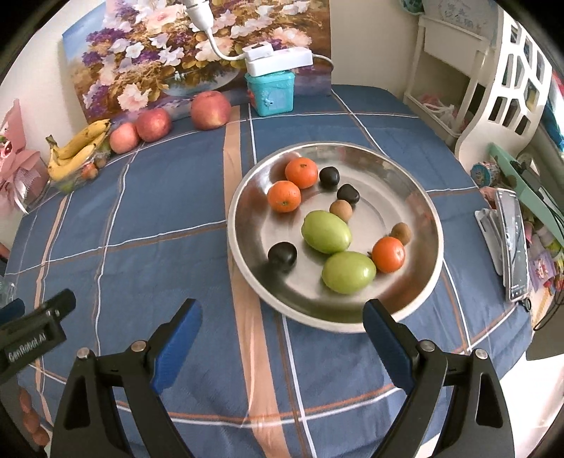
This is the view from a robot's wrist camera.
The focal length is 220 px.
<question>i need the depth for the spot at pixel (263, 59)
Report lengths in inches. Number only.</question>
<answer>10.3</answer>
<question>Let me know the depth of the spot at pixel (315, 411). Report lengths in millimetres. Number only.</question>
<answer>145</answer>
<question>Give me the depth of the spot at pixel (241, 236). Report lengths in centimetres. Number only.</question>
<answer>20.8</answer>
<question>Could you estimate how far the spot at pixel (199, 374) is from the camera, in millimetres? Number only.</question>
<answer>164</answer>
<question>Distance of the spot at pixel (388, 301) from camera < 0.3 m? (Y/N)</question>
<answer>Y.</answer>
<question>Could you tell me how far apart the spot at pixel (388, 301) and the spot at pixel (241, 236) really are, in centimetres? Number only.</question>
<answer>15.5</answer>
